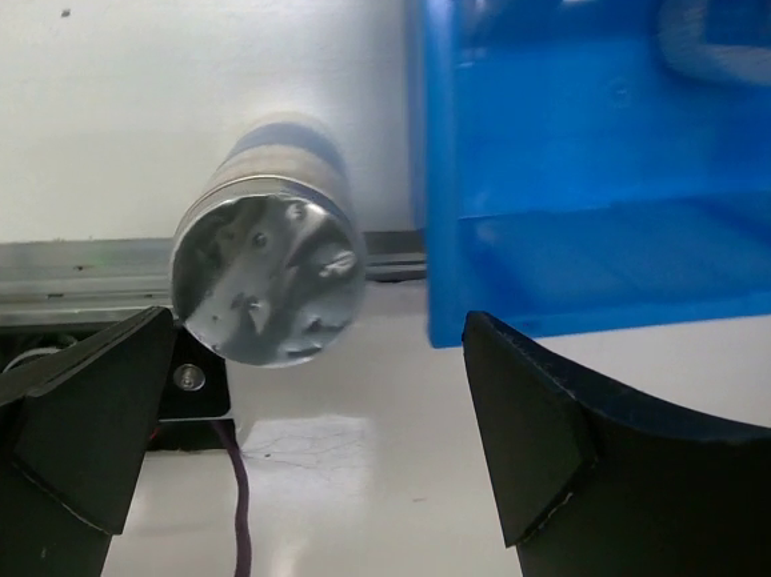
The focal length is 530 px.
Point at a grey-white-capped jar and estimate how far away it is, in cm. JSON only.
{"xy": [268, 249], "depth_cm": 14.5}
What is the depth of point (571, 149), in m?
0.286
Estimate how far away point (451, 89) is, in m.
0.168
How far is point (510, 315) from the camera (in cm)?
20.6
